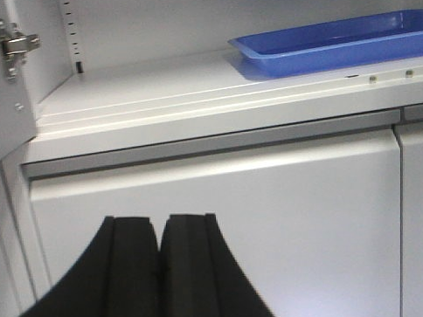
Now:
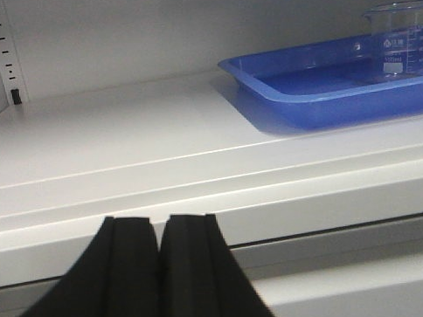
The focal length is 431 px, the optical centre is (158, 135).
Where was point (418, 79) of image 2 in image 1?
[343, 44]
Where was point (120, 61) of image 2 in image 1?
[156, 41]
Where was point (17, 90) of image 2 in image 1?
[80, 62]
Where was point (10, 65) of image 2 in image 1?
[76, 44]
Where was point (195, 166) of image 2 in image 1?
[203, 95]
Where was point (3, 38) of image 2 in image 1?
[72, 24]
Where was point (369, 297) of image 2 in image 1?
[300, 166]
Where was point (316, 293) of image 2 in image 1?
[269, 163]
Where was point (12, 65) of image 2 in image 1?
[77, 43]
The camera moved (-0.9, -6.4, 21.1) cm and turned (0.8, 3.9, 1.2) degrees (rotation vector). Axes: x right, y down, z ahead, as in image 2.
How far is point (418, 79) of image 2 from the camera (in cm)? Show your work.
Same point in image 1: (343, 44)
Lens distortion: small
Without the rotation = (343, 44) rotated by (-0.8, -3.9, -1.2) degrees = (307, 49)
Shift in x = 307 - 418 = -111 px
Pixels from centre = 307 - 158 = 149 px
Depth = (focal length * move right - pixels from centre * move ahead) / shift = (431 * (-0.9) - 149 * 21.1) / (-111) = (-387.9 - 3143.9) / (-111) = -3531.8 / (-111) = 31.8 cm
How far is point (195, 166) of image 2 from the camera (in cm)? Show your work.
Same point in image 1: (203, 95)
Lens distortion: small
Without the rotation = (203, 95) rotated by (-0.8, -3.9, -1.2) degrees = (173, 101)
Shift in y = 101 - 166 = -65 px
Pixels from centre = 101 - 135 = -34 px
Depth = (focal length * move down - pixels from centre * move ahead) / shift = (431 * (-6.4) - (-34) * 21.1) / (-65) = (-2758.4 - (-717.4)) / (-65) = -2041 / (-65) = 31.4 cm
